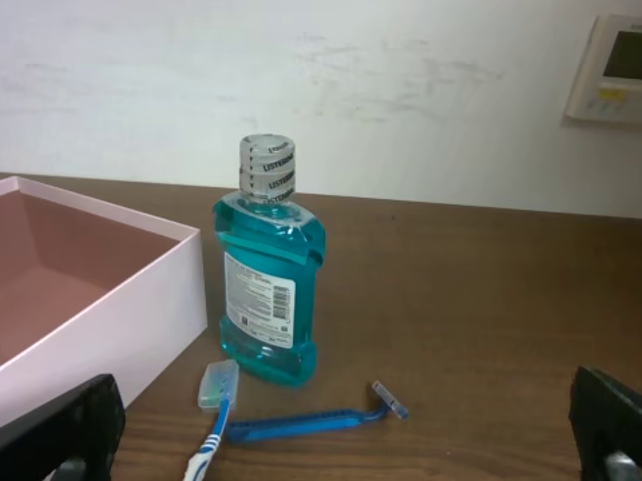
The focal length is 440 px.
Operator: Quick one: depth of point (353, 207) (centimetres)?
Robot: 60.1
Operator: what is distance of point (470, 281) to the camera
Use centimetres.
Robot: 46.2
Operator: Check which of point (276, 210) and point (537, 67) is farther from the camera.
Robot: point (537, 67)
